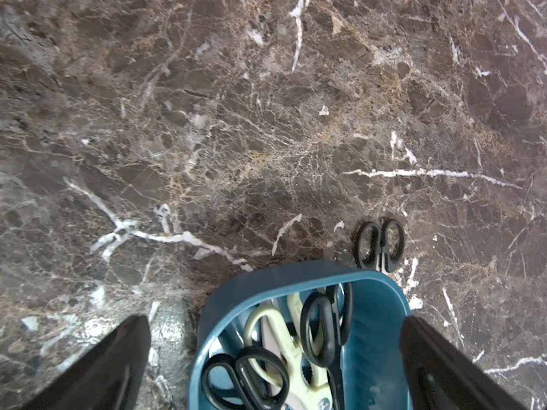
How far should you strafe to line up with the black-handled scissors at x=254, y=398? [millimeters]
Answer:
14 mm left
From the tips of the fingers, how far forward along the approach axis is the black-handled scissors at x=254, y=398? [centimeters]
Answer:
4.7 cm
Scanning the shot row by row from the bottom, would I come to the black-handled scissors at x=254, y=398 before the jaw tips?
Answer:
yes
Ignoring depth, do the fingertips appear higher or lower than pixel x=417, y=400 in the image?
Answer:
higher
